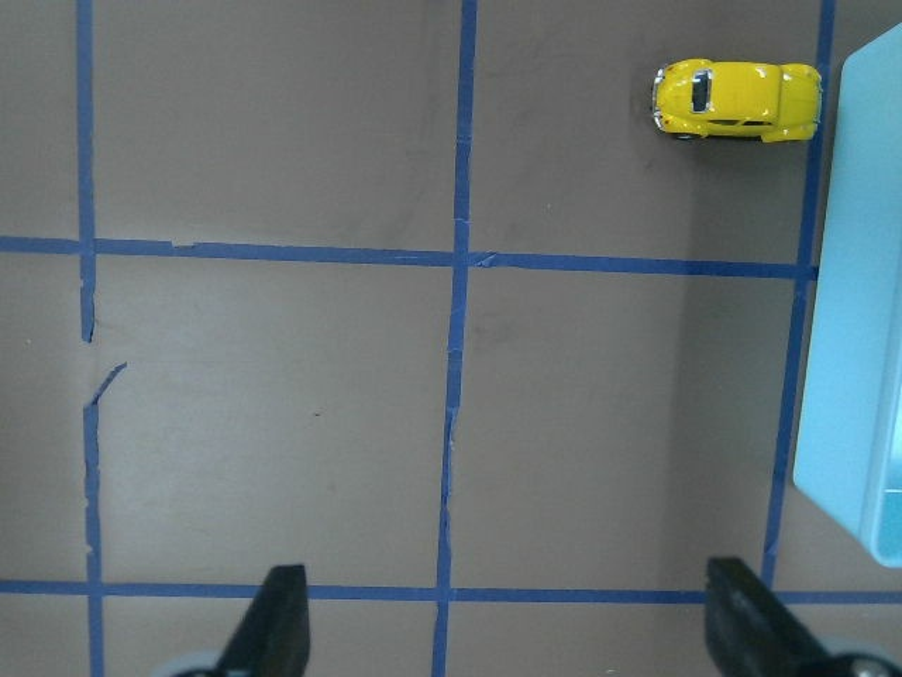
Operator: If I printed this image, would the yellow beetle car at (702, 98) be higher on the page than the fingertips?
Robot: Yes.
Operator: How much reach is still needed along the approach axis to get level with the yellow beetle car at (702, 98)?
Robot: Around 0.259 m forward.
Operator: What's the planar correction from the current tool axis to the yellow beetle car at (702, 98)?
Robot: The gripper should go 0.138 m right and 0.176 m up.
